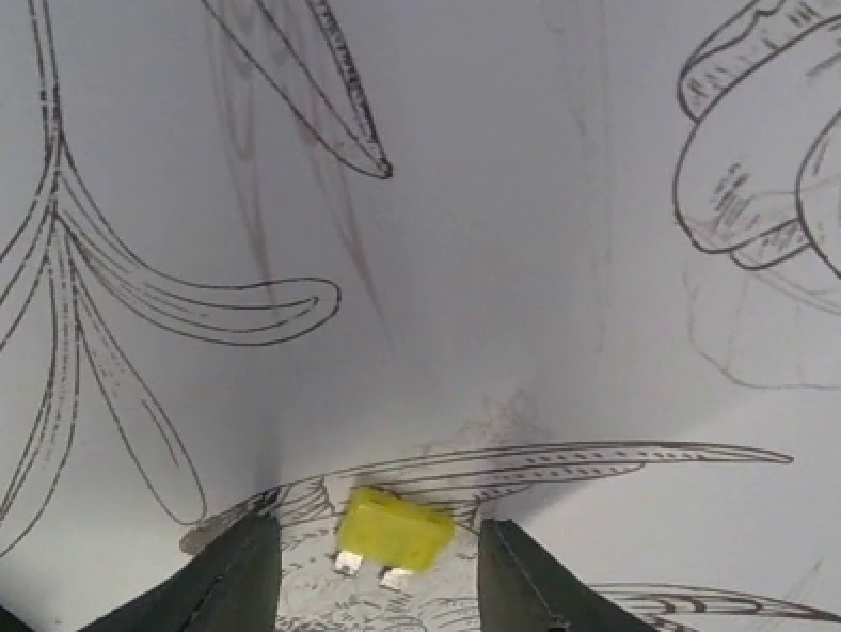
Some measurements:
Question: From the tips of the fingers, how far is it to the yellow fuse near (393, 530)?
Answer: 0.6 centimeters

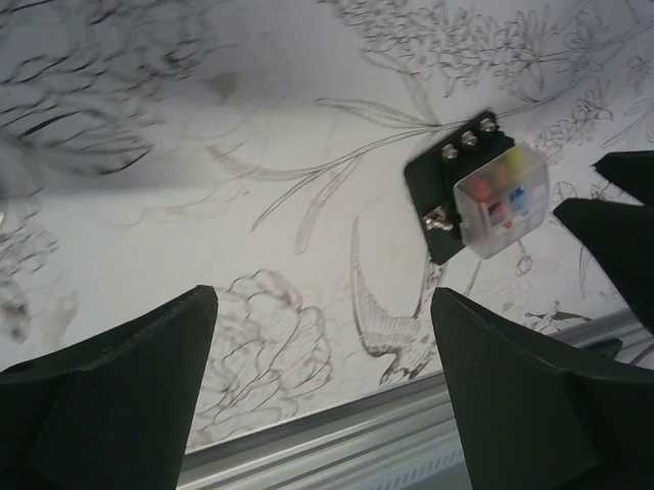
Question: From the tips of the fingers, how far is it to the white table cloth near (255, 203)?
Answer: 7.4 centimeters

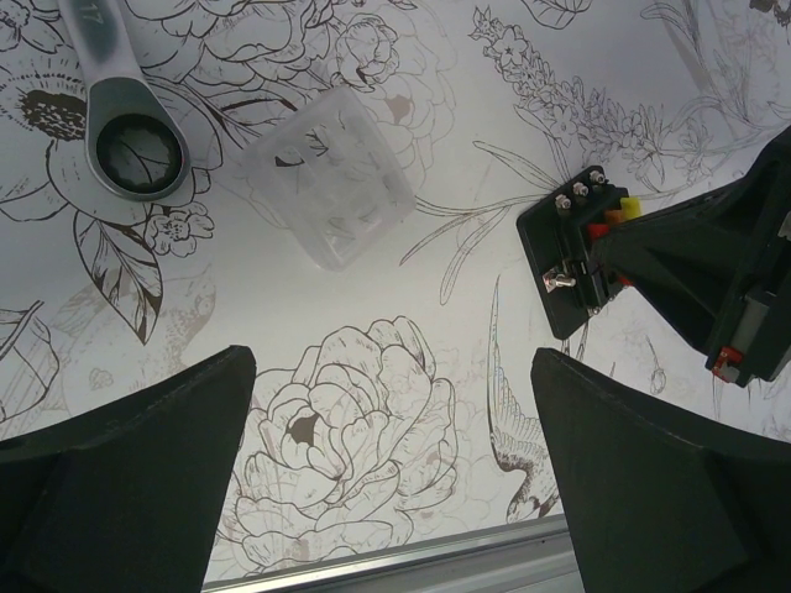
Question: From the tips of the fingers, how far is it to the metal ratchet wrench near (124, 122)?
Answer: 11.6 centimeters

